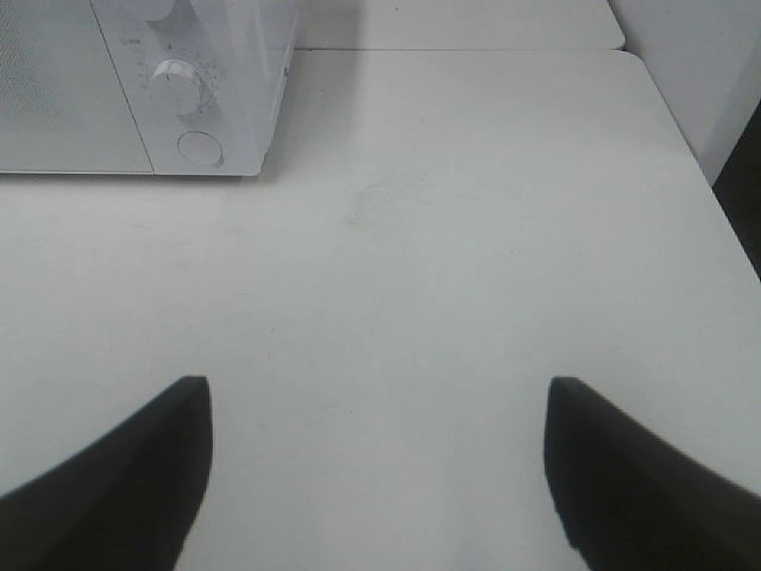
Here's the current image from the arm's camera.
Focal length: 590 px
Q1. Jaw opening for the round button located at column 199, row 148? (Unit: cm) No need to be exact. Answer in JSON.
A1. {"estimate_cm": 3}

